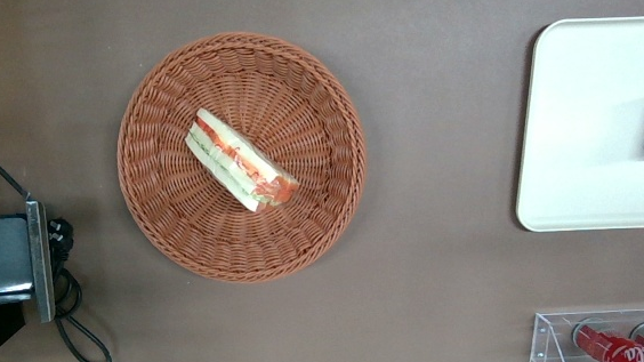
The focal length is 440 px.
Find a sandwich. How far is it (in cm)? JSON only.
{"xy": [241, 160], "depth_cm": 47.0}
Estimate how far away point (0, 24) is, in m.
0.53
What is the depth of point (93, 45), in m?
0.54
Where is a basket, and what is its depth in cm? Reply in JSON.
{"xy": [159, 194], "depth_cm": 56.4}
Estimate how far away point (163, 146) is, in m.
0.56
